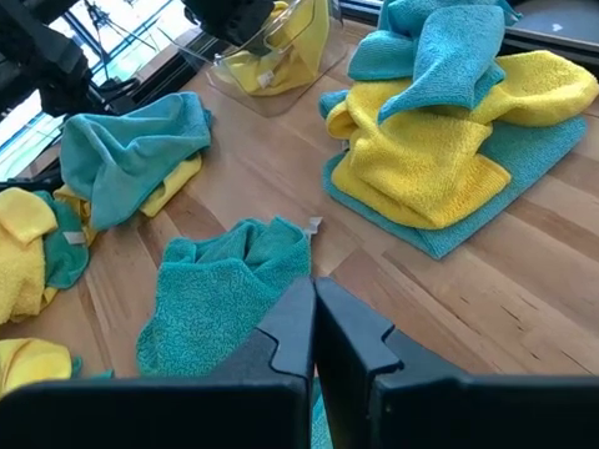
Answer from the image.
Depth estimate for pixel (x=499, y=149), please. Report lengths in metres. 0.335m
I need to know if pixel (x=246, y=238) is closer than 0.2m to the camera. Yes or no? no
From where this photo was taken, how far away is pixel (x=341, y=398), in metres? 0.078m
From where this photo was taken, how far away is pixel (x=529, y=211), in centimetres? 31.7cm
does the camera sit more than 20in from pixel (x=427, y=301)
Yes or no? no
